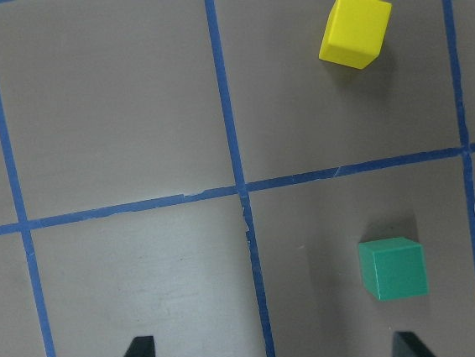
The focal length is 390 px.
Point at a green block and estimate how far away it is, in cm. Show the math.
Location: (394, 272)
Endpoints: (361, 273), (424, 264)
Span in pixels = sqrt((424 - 361)^2 + (273 - 264)^2) = 64 px
Real span: about 6.3 cm
Distance = focal length * real span / span in pixels = 390 * 6.3 / 64 = 38.4 cm
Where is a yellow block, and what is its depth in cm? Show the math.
Location: (352, 39)
Endpoints: (327, 24), (382, 37)
Span in pixels = sqrt((382 - 327)^2 + (37 - 24)^2) = 57 px
Real span: about 5.2 cm
Distance = focal length * real span / span in pixels = 390 * 5.2 / 57 = 35.6 cm
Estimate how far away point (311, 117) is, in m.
0.41
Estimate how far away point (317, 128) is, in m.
0.41
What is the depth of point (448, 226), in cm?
41.6
